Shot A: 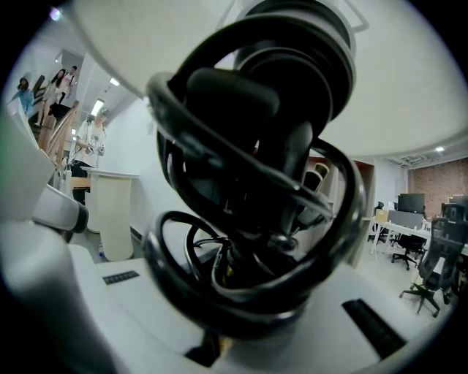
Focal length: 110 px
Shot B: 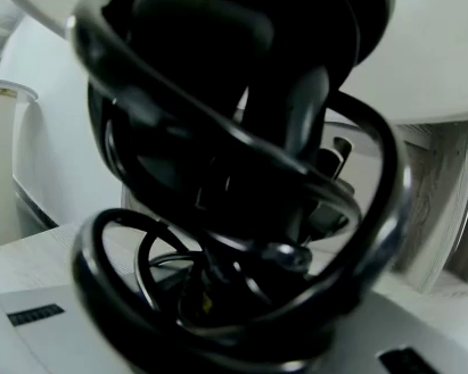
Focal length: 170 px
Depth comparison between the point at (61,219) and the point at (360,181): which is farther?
point at (61,219)
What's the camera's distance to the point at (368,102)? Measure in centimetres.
29.6
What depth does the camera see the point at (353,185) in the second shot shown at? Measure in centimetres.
33.5
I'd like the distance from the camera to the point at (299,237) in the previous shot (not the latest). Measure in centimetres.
52.7
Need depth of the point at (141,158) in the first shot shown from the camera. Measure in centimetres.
97.2
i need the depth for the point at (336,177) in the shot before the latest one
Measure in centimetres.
38.3
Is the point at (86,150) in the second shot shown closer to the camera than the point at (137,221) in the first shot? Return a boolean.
True
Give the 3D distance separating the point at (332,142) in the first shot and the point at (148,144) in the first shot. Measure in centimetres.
158.3
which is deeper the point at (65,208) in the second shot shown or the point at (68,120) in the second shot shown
point at (65,208) in the second shot shown
